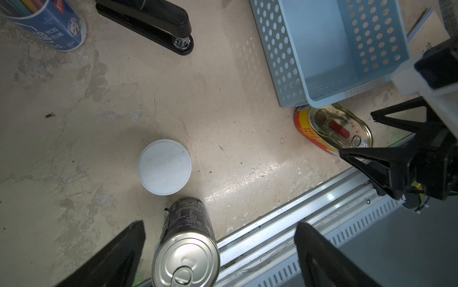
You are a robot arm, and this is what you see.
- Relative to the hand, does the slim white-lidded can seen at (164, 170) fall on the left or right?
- left
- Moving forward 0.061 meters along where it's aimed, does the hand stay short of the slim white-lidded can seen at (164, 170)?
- yes
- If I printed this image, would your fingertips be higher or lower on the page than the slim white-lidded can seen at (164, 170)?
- lower
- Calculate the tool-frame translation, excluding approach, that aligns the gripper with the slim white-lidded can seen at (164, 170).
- left 0.070 meters and down 0.033 meters
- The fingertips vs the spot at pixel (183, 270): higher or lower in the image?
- higher
